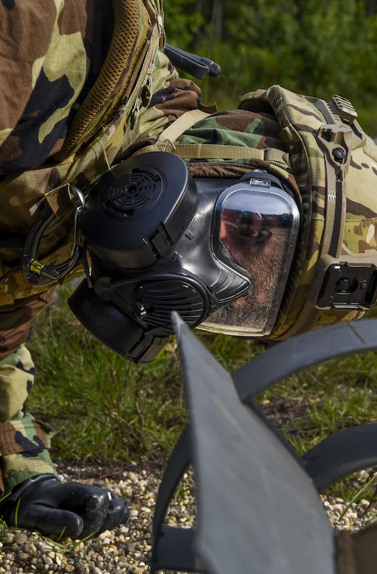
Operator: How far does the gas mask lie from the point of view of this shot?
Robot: 1.19 meters
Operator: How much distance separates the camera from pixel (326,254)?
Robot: 1.22 meters
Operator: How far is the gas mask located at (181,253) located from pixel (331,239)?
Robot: 0.16 meters
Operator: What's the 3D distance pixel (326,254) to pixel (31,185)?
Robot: 0.31 meters
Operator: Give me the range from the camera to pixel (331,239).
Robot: 1.21 meters
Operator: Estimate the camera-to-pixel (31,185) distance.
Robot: 1.17 meters
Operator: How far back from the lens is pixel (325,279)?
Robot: 1.22 meters
